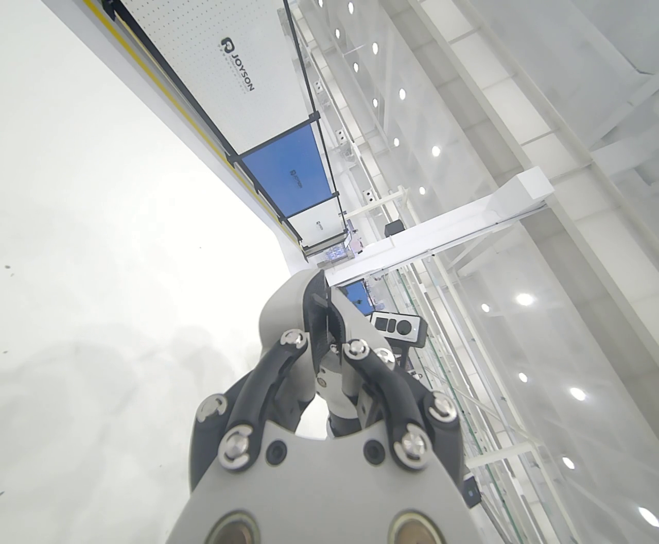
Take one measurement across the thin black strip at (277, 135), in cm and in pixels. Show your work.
Physical size ≈ 81.9 cm
Endpoints: (229, 161), (319, 114)
Size in pixels = √((319 - 229)² + (161 - 114)²) = 102 px
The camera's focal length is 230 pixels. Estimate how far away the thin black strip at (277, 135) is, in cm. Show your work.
Distance from the camera = focal length · physical size / size in pixels = 230 · 81.9 / 102 = 184.7 cm
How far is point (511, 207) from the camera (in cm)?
266.4
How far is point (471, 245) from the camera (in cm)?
374.9
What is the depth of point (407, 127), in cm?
410.9
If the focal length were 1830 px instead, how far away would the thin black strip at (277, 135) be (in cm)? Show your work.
Distance from the camera = focal length · physical size / size in pixels = 1830 · 81.9 / 102 = 1469.4 cm
